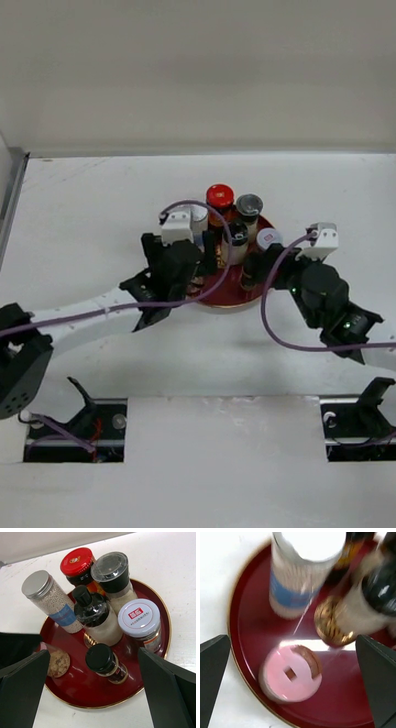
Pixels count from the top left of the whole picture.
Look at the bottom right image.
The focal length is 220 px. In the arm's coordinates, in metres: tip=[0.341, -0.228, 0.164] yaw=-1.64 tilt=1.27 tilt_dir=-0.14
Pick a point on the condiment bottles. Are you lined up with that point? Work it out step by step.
Condiment bottles: pixel (302, 563)
Spot straight below the gripper: (284, 651)
Error right in the picture ≈ 0.009 m
Error up in the picture ≈ 0.062 m
Picture right, in the arm's axes = (cos(yaw), sin(yaw)) = (cos(-1.64), sin(-1.64)) = (-0.069, -0.998)
Picture up, in the arm's axes = (-sin(yaw), cos(yaw)) = (0.998, -0.069)
Move = error right * picture right + error up * picture up = 0.009 * (-0.069, -0.998) + 0.062 * (0.998, -0.069) = (0.061, -0.013) m
Target = tip + move = (0.341, -0.228) + (0.061, -0.013) = (0.402, -0.241) m
Length of the move = sqrt(0.061^2 + (-0.013)^2) = 0.062 m
Lined up (within 0.02 m)? 0.062 >= 0.02, so no
